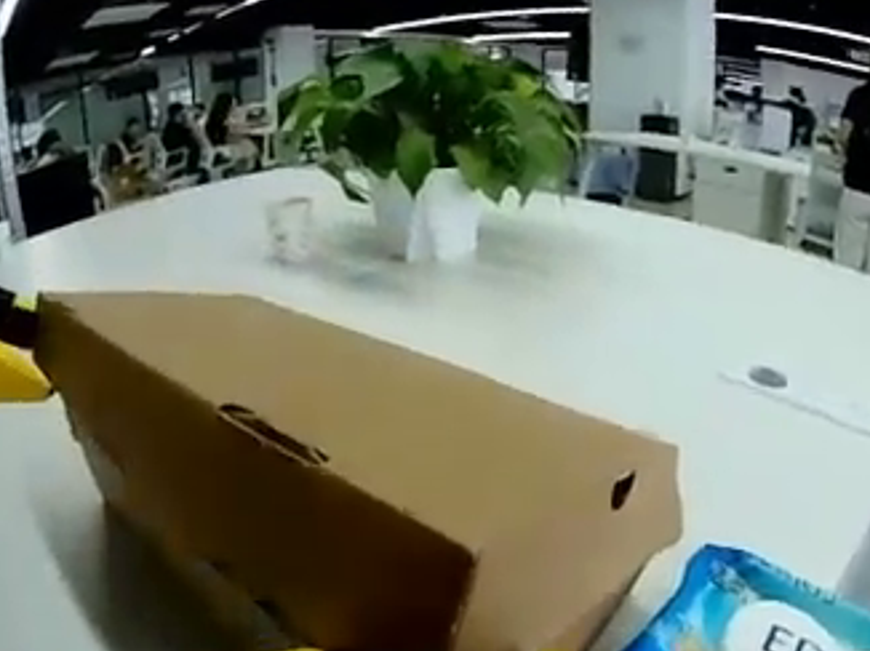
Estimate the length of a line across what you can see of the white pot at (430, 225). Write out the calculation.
Real size: about 14.2 cm
Opposite edges: (374, 214), (481, 214)
Size in pixels = 481 - 374 = 107 px
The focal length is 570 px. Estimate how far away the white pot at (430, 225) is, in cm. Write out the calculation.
Depth = focal length * real size / size in pixels = 570 * 14.2 / 107 = 75.6 cm
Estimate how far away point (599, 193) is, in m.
3.83
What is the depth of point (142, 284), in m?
0.73
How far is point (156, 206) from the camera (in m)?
1.33
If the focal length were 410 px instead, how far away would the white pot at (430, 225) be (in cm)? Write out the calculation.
Depth = focal length * real size / size in pixels = 410 * 14.2 / 107 = 54.4 cm
